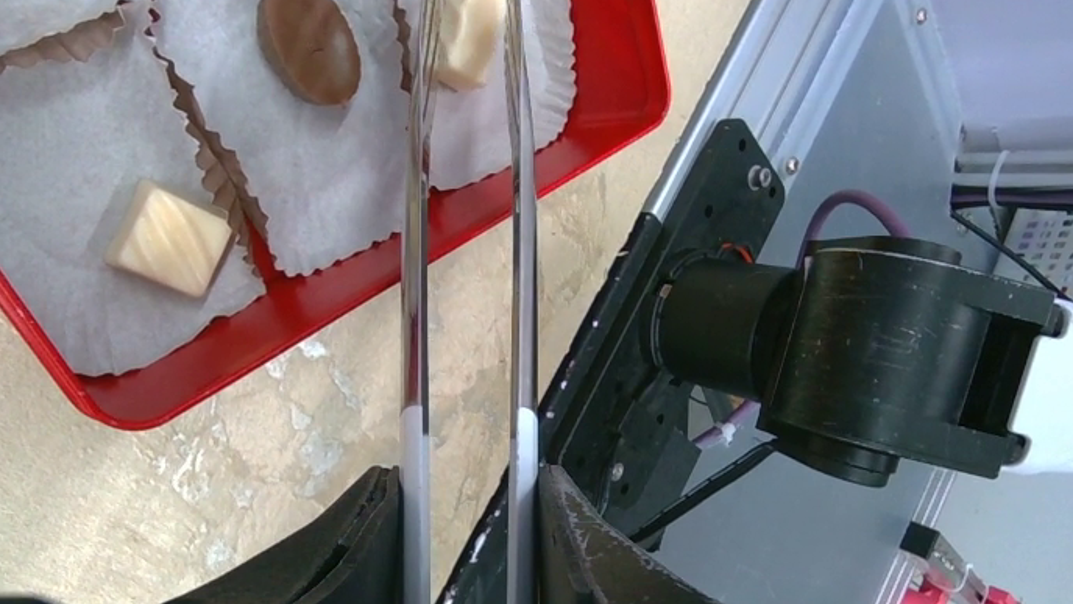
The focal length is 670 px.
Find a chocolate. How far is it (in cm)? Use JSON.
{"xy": [304, 36], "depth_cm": 19.3}
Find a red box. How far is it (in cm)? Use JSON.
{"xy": [134, 400], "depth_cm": 16.0}
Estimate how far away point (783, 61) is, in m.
0.362
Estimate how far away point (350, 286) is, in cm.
18.8
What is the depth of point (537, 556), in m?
0.123
